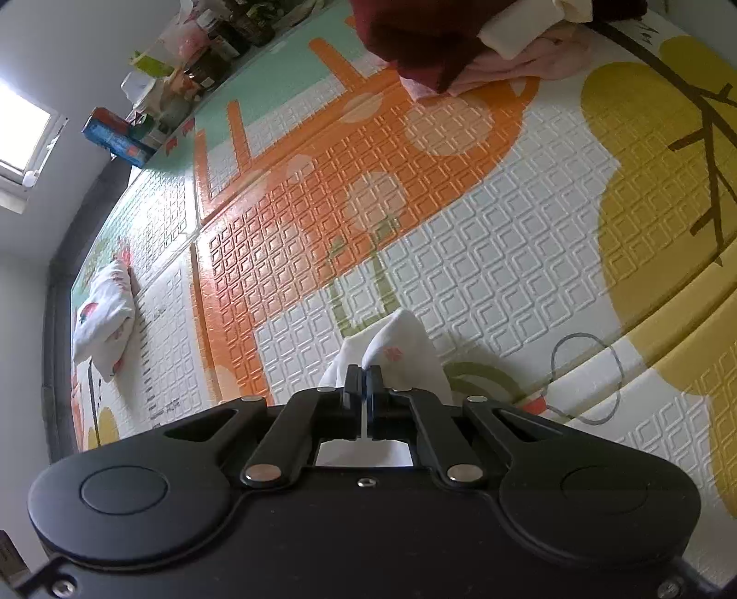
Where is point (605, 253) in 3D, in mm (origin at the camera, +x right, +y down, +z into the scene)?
(140, -23, 167)

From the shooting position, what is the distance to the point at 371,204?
9.75 inches

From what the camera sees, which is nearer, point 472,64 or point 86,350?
point 472,64

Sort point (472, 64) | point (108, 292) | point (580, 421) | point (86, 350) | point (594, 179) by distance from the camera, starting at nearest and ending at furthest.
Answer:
point (580, 421) < point (594, 179) < point (472, 64) < point (86, 350) < point (108, 292)

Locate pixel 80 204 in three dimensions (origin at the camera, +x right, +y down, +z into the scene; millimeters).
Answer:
(-1314, -400, 1131)

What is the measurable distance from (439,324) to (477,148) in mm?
127

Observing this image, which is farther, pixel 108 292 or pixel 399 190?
pixel 108 292

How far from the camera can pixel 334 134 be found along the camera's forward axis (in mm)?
292

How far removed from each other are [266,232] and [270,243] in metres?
0.01

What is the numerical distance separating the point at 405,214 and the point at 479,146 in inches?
2.94

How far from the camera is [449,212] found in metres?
0.22

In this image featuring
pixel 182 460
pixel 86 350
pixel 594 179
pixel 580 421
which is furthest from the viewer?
pixel 86 350

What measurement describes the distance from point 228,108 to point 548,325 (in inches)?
19.35

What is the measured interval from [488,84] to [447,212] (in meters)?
0.12

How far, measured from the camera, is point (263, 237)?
29.2 cm

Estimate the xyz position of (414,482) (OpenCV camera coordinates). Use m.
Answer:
(0.008, 0.034, 0.054)

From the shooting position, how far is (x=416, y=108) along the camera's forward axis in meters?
0.26

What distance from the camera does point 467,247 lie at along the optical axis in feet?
0.68

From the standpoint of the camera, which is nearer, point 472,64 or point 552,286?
point 552,286

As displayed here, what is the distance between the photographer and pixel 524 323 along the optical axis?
0.594ft

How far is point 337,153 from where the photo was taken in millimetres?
280

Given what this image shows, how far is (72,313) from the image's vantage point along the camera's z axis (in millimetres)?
621

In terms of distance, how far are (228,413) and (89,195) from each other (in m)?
1.66
